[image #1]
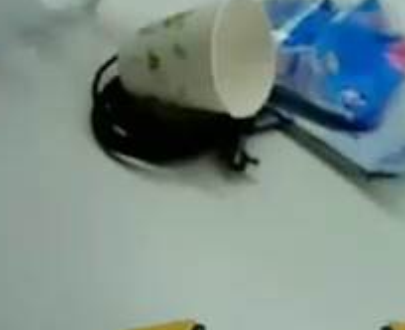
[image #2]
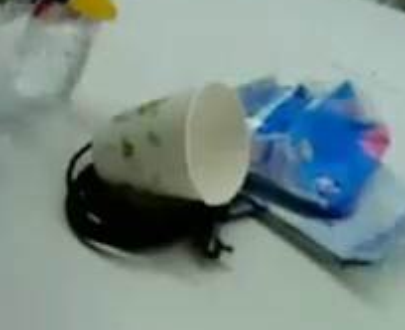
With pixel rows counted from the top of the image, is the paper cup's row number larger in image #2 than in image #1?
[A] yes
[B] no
A
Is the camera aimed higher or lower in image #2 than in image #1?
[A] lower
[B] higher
B
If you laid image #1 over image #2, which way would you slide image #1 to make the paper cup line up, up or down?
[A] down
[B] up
A
